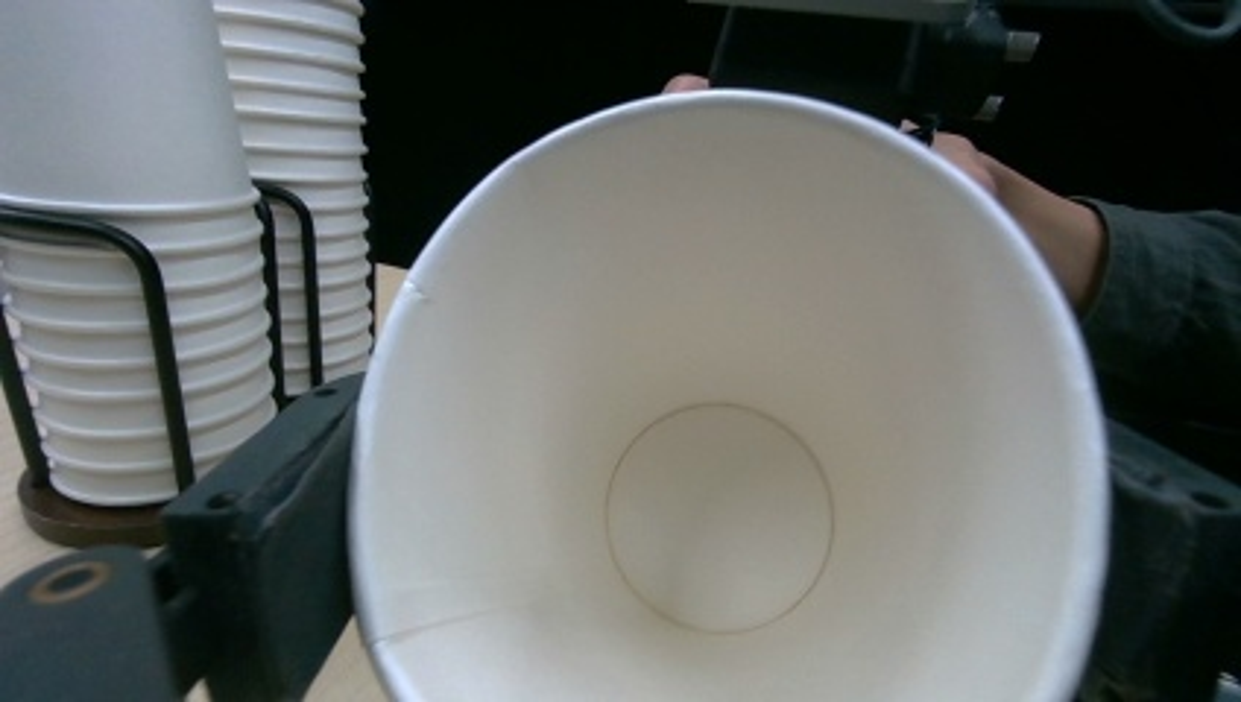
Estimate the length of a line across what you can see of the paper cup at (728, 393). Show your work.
Actual span ≈ 7.7 cm
Opposite edges: (364, 392), (1093, 395)
Span in pixels = √((1093 − 364)² + (395 − 392)²) = 729 px
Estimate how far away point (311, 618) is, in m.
0.067
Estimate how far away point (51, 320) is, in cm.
22.7
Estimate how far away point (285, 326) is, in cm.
33.0
